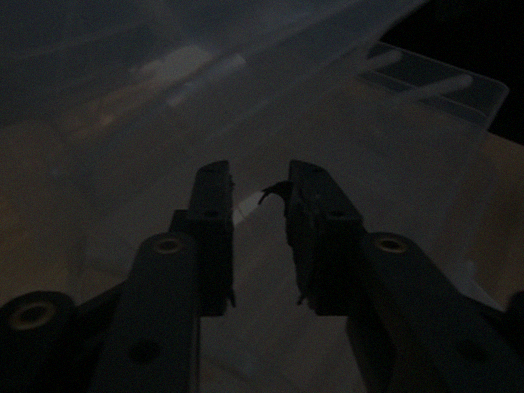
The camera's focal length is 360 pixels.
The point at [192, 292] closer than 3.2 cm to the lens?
no

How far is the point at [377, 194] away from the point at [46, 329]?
41.6 cm

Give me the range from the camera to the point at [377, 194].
43.2 cm

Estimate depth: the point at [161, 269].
6.8 cm

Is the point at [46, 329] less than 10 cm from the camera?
yes

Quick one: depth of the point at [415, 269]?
7.1 cm

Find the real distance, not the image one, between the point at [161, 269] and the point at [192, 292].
0.9 cm

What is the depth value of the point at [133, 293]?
6.1 cm

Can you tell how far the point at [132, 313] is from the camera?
5.7 cm

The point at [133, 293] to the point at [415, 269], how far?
5.3 cm

